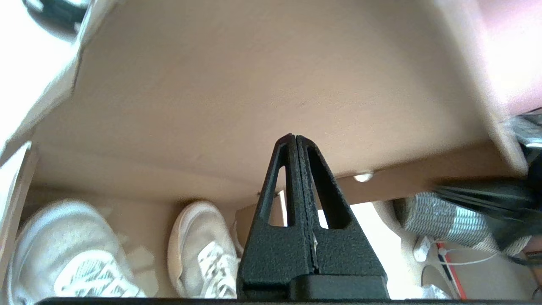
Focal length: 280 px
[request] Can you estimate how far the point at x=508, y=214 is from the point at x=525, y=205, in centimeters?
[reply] 1.5 cm.
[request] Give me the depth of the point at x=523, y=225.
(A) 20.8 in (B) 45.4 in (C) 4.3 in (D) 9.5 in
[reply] D
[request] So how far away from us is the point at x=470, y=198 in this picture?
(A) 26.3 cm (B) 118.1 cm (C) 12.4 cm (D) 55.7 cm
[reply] A
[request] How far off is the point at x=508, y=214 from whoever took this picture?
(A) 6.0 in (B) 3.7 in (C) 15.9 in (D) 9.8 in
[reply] D
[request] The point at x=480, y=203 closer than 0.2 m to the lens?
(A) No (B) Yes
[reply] A
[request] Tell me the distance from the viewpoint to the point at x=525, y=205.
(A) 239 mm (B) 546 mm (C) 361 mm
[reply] A
